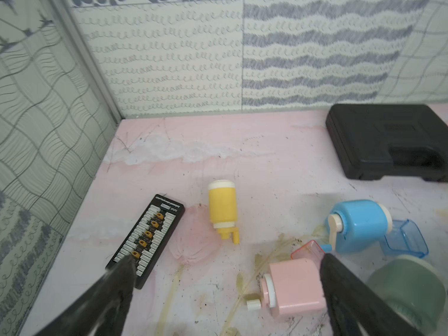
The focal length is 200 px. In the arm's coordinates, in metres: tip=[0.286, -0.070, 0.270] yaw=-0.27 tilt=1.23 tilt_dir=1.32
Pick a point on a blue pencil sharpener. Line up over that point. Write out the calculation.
Blue pencil sharpener: at (360, 227)
Spot straight below the gripper: (240, 325)
Gap right in the picture ≈ 0.182 m
Gap up in the picture ≈ 0.096 m
Picture right, in the arm's axes = (cos(yaw), sin(yaw)) = (cos(-0.27), sin(-0.27)) = (0.964, -0.267)
Picture up, in the arm's axes = (-sin(yaw), cos(yaw)) = (0.267, 0.964)
Move = gap right * picture right + gap up * picture up = 0.182 * (0.964, -0.267) + 0.096 * (0.267, 0.964) = (0.201, 0.044) m
Target = tip + move = (0.286, -0.070) + (0.201, 0.044) = (0.487, -0.026) m
Distance to move = sqrt(0.201^2 + 0.044^2) = 0.206 m
Lined up before moving (within 0.02 m)? 0.206 >= 0.02, so no
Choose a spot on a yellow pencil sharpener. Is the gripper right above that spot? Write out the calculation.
Yellow pencil sharpener: at (222, 211)
Spot straight below the gripper: (240, 325)
Gap right in the picture ≈ -0.020 m
Gap up in the picture ≈ 0.126 m
Picture right, in the arm's axes = (cos(yaw), sin(yaw)) = (cos(-0.27), sin(-0.27)) = (0.964, -0.267)
Picture up, in the arm's axes = (-sin(yaw), cos(yaw)) = (0.267, 0.964)
Move = gap right * picture right + gap up * picture up = -0.020 * (0.964, -0.267) + 0.126 * (0.267, 0.964) = (0.014, 0.127) m
Target = tip + move = (0.286, -0.070) + (0.014, 0.127) = (0.300, 0.057) m
Distance to move = sqrt(0.014^2 + 0.127^2) = 0.128 m
Lined up (within 0.02 m)? 0.128 >= 0.02, so no
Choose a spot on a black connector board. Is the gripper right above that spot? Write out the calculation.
Black connector board: at (150, 236)
Spot straight below the gripper: (240, 325)
Gap right in the picture ≈ -0.153 m
Gap up in the picture ≈ 0.117 m
Picture right, in the arm's axes = (cos(yaw), sin(yaw)) = (cos(-0.27), sin(-0.27)) = (0.964, -0.267)
Picture up, in the arm's axes = (-sin(yaw), cos(yaw)) = (0.267, 0.964)
Move = gap right * picture right + gap up * picture up = -0.153 * (0.964, -0.267) + 0.117 * (0.267, 0.964) = (-0.116, 0.154) m
Target = tip + move = (0.286, -0.070) + (-0.116, 0.154) = (0.170, 0.084) m
Distance to move = sqrt((-0.116)^2 + 0.154^2) = 0.193 m
Lined up (within 0.02 m)? 0.193 >= 0.02, so no
